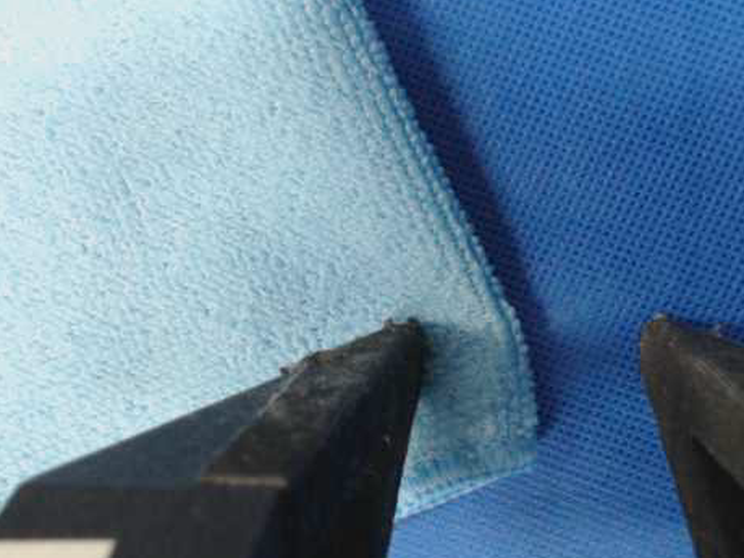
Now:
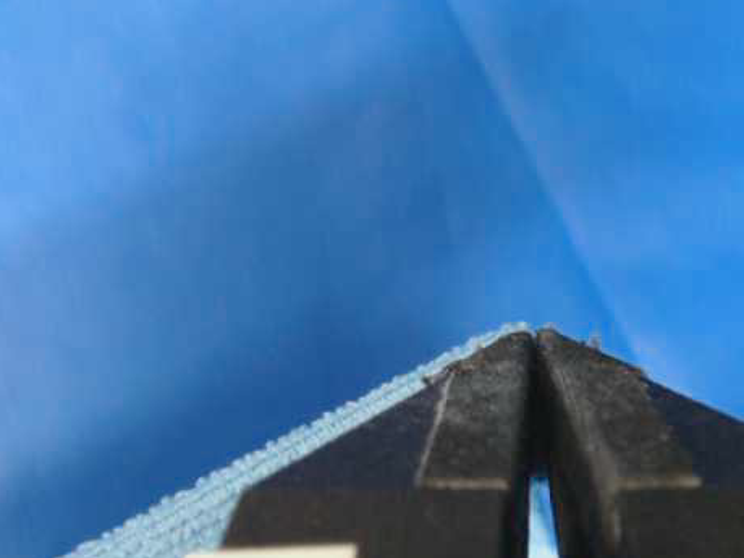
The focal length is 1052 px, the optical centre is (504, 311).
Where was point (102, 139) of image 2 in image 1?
out of view
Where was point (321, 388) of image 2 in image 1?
out of view
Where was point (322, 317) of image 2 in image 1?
out of view
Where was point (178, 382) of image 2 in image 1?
out of view
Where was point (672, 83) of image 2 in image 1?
out of view
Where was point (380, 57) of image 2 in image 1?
out of view
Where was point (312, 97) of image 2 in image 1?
out of view
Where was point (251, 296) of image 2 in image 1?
out of view
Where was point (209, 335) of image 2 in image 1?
out of view
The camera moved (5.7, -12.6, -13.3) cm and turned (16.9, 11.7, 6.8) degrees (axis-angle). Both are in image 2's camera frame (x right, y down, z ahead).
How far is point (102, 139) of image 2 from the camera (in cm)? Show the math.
Match in image 1: out of view, so can't triangulate
Depth: about 33.3 cm
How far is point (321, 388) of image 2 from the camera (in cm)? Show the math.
Match in image 1: out of view, so can't triangulate
Depth: about 32.3 cm
